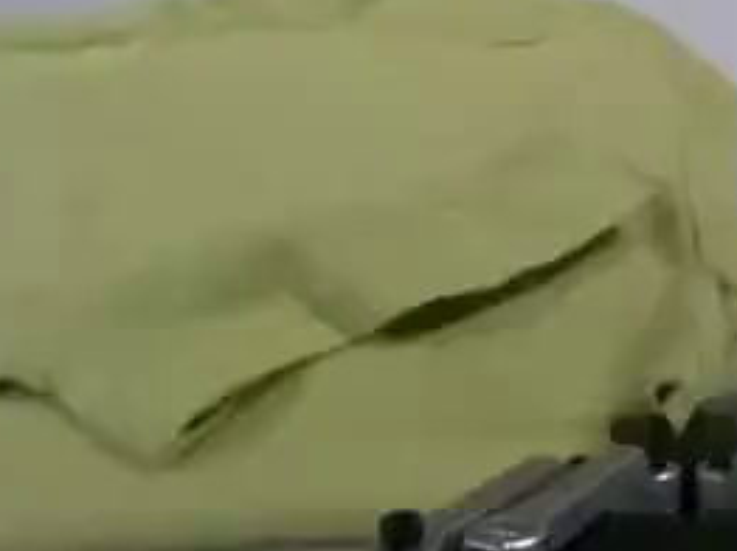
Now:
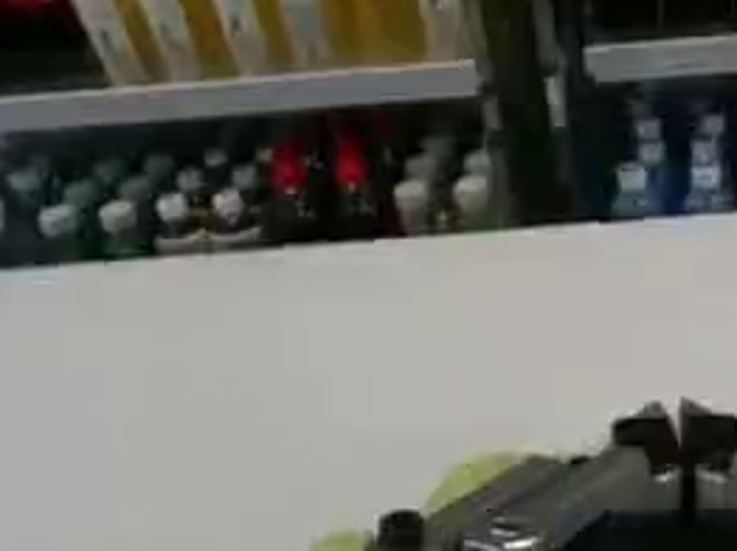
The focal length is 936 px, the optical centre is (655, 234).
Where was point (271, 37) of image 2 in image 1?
out of view
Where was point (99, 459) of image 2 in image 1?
out of view
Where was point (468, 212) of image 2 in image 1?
hidden
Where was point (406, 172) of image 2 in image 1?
out of view
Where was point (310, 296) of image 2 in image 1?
out of view
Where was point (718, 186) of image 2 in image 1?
out of view
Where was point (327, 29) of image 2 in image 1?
out of view
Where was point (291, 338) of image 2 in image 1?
out of view
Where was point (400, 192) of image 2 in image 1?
out of view
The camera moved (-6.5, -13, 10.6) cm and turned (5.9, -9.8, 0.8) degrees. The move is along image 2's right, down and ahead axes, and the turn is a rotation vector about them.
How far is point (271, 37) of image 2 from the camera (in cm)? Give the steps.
Match in image 1: out of view, so can't triangulate
Depth by eye ≈ 98.1 cm
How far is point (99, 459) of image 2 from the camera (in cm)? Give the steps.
Match in image 1: out of view, so can't triangulate
Depth by eye ≈ 36.9 cm
